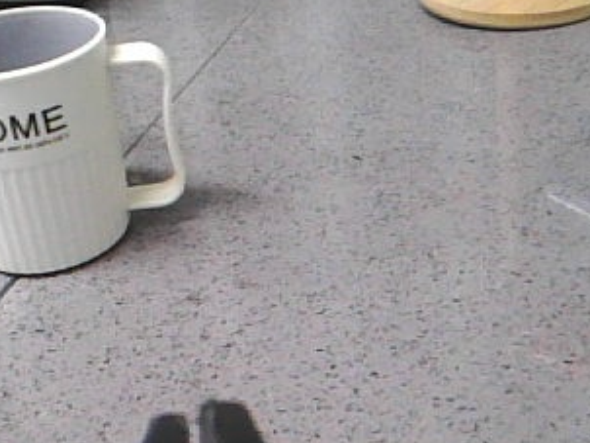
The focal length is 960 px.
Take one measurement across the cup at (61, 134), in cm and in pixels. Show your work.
Physical span ≈ 11.5 cm
Endpoints: (19, 7), (101, 252)
Span in pixels = √((101 − 19)² + (252 − 7)²) = 258 px
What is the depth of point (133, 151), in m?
0.52
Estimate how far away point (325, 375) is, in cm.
34.6
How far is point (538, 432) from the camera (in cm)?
31.2
